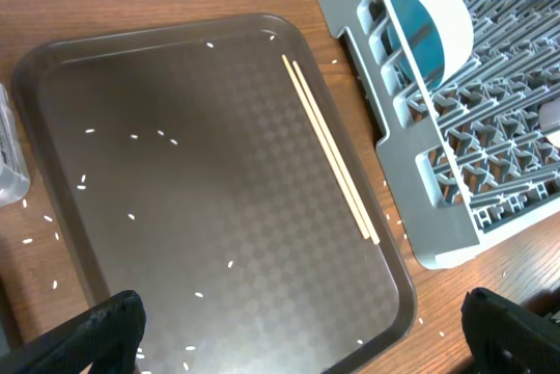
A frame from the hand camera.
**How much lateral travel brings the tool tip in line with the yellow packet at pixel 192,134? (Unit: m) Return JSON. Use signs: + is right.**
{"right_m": null}

